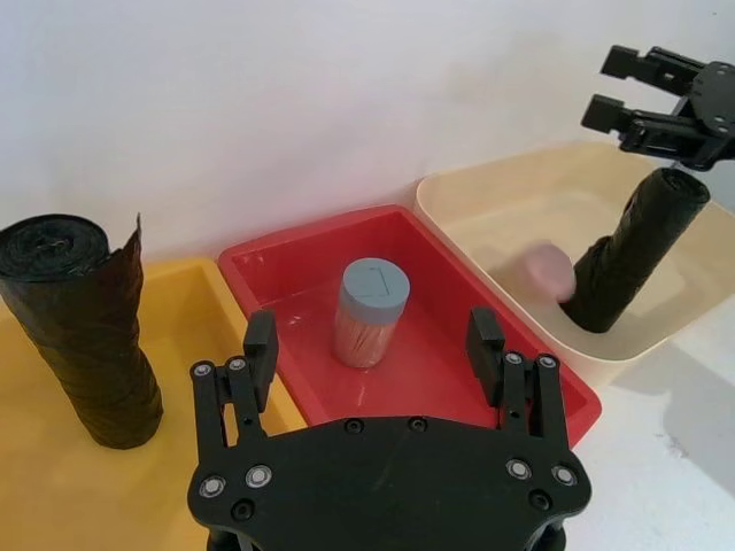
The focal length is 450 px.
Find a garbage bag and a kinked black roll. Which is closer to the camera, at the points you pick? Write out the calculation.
Garbage bag: at (632, 247), depth ~ 40.1 cm
Kinked black roll: at (86, 334), depth ~ 21.1 cm
Depths: 21.1 < 40.1
Answer: kinked black roll
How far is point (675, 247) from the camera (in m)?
0.59
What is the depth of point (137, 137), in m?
0.27
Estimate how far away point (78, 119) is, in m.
0.25
